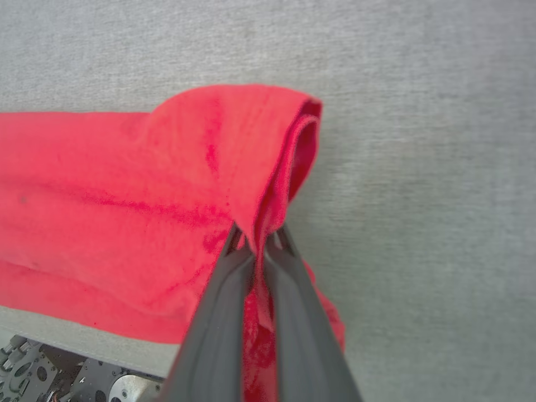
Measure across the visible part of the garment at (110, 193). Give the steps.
Physical span ≈ 13.6 cm
Opposite edges: (110, 113), (110, 331)
Span in the image = 331 - 113 = 218 px
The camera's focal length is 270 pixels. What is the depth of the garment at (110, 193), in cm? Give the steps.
Distance = focal length * physical span / span in the image = 270 * 13.6 / 218 = 16.8 cm
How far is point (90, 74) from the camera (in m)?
0.163
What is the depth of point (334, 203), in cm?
12.7
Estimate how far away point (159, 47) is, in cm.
15.1
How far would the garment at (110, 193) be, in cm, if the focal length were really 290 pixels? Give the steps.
Distance = focal length * physical span / span in the image = 290 * 13.6 / 218 = 18.1 cm
